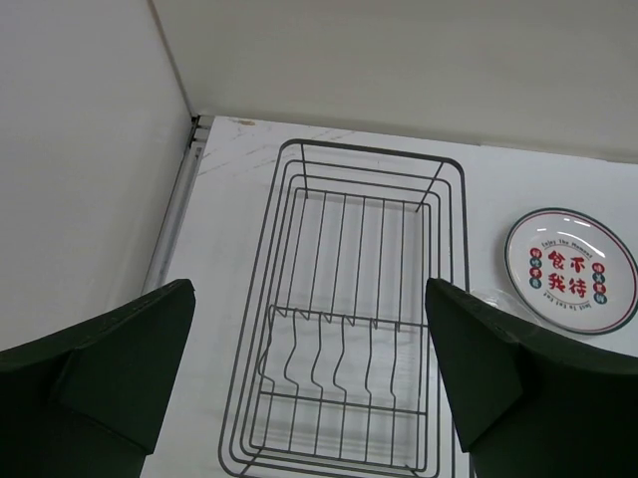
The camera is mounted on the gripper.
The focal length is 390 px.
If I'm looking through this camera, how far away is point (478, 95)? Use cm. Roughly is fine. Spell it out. Fifty-nine centimetres
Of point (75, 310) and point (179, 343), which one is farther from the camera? Point (75, 310)
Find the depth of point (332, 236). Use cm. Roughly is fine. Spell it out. Fifty-nine centimetres
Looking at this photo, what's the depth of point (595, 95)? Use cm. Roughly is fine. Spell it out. Fifty-six centimetres
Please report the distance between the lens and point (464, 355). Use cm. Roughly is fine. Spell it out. Eleven centimetres
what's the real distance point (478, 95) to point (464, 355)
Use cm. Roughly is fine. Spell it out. Fifty-eight centimetres
